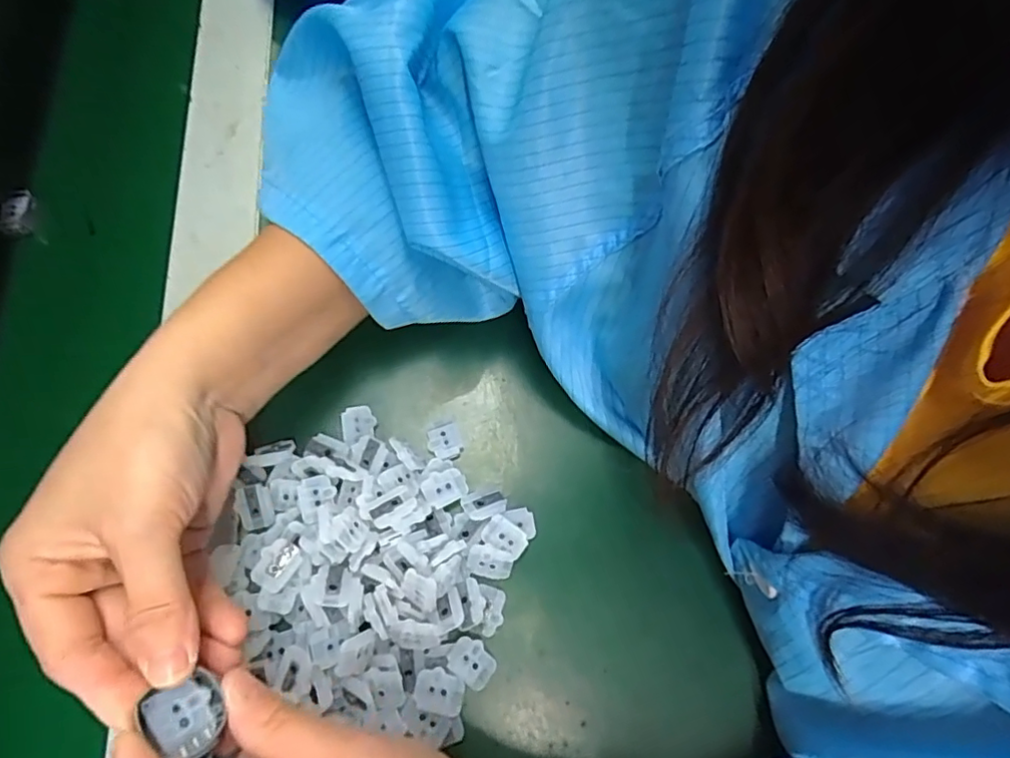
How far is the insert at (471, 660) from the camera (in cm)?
26.4
